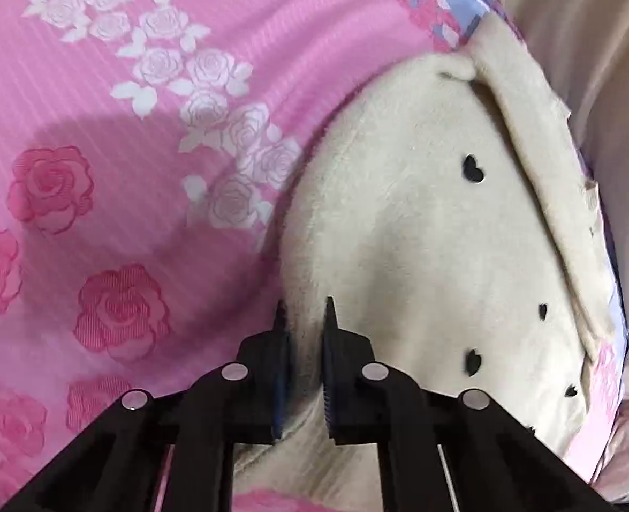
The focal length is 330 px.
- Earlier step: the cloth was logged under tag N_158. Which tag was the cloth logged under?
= N_158
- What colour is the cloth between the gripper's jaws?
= The cloth between the jaws is cream.
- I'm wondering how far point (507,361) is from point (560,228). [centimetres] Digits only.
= 17.3
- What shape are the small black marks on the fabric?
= Some of them are clearly heart-shaped.
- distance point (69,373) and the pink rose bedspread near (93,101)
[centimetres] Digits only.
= 11.4
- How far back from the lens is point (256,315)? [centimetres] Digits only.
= 13.7
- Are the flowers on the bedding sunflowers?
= No, they look like roses.
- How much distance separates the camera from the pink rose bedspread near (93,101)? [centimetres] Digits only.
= 10.7
